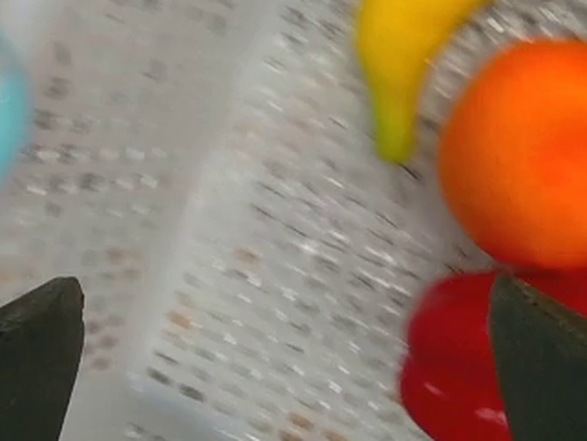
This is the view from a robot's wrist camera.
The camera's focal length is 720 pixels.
The real-world distance between the basket @ (x=227, y=216) and the spot at pixel (x=362, y=363) is approximately 8.1 cm.
The spot at pixel (x=384, y=149) lies at a distance from the spot at pixel (x=388, y=26) of about 4.6 cm.
The depth of the basket @ (x=227, y=216) is 29.5 cm.
The segment joining the spot at pixel (x=94, y=21) and the spot at pixel (x=421, y=394) has a length of 15.6 cm.
Comparing the spot at pixel (x=94, y=21) and the spot at pixel (x=158, y=198), the smaller distance from the camera belongs to the spot at pixel (x=94, y=21).
Measured in 3D, the distance from the spot at pixel (x=161, y=216) to the spot at pixel (x=158, y=198) is 1.0 cm.
Along the camera's viewing axis, the spot at pixel (x=161, y=216) is 28.7 cm out.
